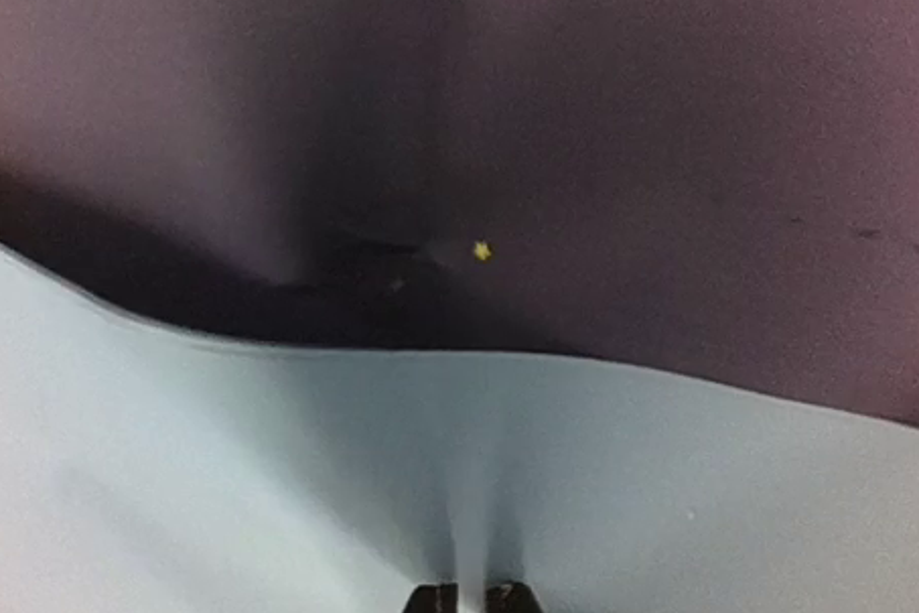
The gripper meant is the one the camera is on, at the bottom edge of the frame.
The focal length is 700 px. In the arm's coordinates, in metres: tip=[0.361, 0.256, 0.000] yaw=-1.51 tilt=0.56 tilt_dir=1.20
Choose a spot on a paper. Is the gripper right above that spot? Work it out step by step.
Paper: pixel (686, 484)
Going straight down, the gripper lands at: (483, 610)
Gap right in the image ≈ 0.026 m
Gap up in the image ≈ 0.029 m
Image right, in the arm's axes = (cos(yaw), sin(yaw)) = (cos(-1.51), sin(-1.51)) = (0.061, -0.998)
Image up, in the arm's axes = (-sin(yaw), cos(yaw)) = (0.998, 0.061)
Move = gap right × image right + gap up × image up = 0.026 × (0.061, -0.998) + 0.029 × (0.998, 0.061) = (0.031, -0.024) m
New position = tip + move = (0.361, 0.256) + (0.031, -0.024) = (0.392, 0.232) m
Distance to move = √(0.031² + (-0.024)²) = 0.039 m
Lined up (within 0.02 m)? 0.039 ≥ 0.02, so no
